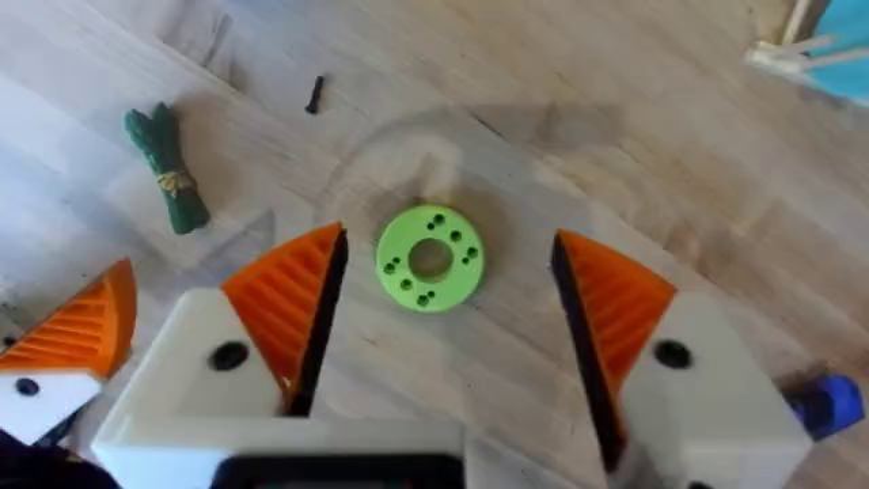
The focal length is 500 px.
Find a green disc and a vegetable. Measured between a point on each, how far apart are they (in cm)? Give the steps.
Green disc: pixel (431, 256), depth ~ 41.8 cm
Vegetable: pixel (167, 169), depth ~ 38.7 cm
Gap across the image ~ 21.6 cm
Depth gap = 41.8 - 38.7 = 3.1 cm
Total distance = sqrt(gap across the image**2 + depth gap**2) = sqrt(21.6**2 + 3.1**2) = 21.8 cm
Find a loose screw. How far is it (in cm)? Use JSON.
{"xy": [315, 93], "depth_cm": 39.7}
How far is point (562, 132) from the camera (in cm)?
40.8
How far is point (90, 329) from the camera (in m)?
0.245
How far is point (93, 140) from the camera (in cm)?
40.0
